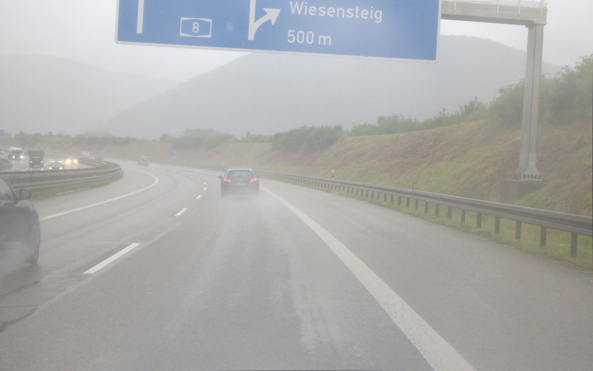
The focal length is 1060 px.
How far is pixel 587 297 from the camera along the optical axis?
12.2 m

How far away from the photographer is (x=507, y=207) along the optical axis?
36.0 m

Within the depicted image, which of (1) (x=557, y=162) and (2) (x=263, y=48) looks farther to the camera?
(1) (x=557, y=162)

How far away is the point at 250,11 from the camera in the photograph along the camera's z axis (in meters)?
35.9

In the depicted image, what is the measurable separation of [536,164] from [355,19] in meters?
7.88

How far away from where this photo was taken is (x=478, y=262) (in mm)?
36269

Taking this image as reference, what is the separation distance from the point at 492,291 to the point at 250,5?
41.7 feet

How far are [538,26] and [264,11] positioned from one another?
9.25 m

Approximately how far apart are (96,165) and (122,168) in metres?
0.90

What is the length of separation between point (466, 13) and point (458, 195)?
20.2 feet

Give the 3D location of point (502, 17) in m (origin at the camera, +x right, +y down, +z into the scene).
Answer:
(7.07, -5.55, 35.92)

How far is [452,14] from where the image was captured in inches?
1421

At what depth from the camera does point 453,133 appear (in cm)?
3639

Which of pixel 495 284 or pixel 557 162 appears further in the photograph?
pixel 557 162

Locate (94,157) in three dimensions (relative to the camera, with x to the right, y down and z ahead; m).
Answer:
(-6.76, -0.81, 35.86)

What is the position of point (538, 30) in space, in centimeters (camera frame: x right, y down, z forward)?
(823, -505, 3565)

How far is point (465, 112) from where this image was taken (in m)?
36.2

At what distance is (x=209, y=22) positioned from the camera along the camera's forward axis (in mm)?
35824

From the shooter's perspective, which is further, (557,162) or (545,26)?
(557,162)

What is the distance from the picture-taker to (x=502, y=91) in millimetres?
36081

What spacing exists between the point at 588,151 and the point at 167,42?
15.6 meters
